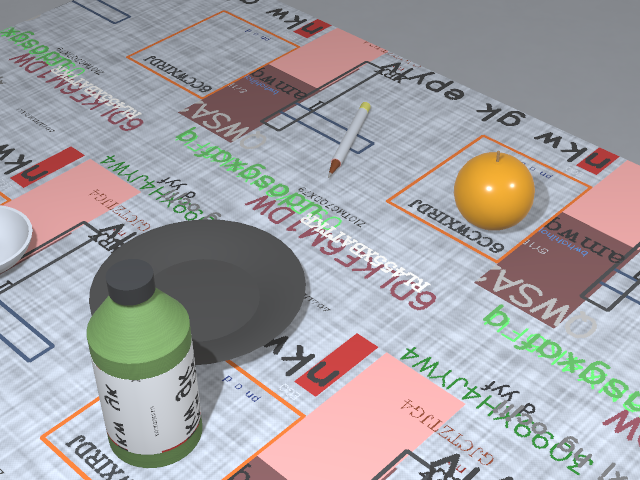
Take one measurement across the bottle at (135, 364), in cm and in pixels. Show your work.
Real span ≈ 6.5 cm
Edge pixels: (94, 370), (193, 356)
Span in pixels = √((193 − 94)² + (370 − 356)²) = 100 px
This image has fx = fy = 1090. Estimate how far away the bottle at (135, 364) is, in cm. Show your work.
Depth = focal length × real span ÷ span in pixels = 1090 × 6.5 ÷ 100 = 70.8 cm
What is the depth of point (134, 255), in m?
0.915
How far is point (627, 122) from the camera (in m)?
2.638
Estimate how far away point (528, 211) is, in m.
0.935
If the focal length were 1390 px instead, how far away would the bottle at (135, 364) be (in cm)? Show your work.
Depth = focal length × real span ÷ span in pixels = 1390 × 6.5 ÷ 100 = 90.3 cm
